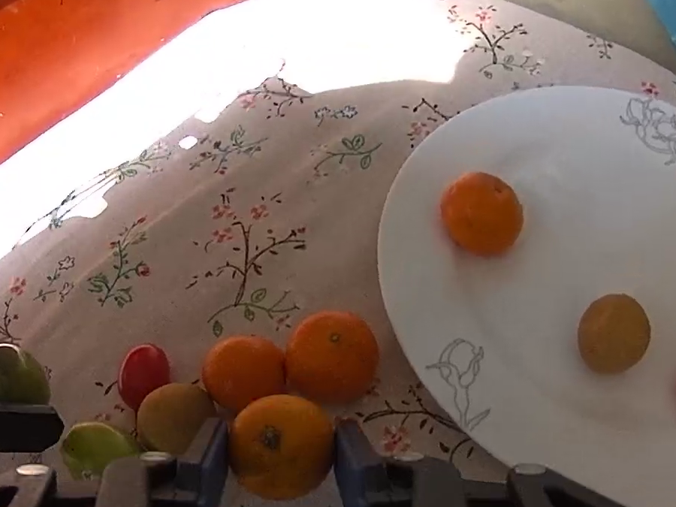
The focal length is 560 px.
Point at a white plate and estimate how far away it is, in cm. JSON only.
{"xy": [638, 197], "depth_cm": 20.7}
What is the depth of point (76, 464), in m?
0.179
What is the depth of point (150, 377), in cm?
20.6
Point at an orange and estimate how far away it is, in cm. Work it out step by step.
Position in the image: (283, 441)
Edge pixels: (281, 394), (281, 499)
Span in pixels = 499 - 394 = 105 px
Physical span ~ 2.6 cm
Distance = focal length * physical span / span in pixels = 560 * 2.6 / 105 = 13.9 cm
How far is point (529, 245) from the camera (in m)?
0.208
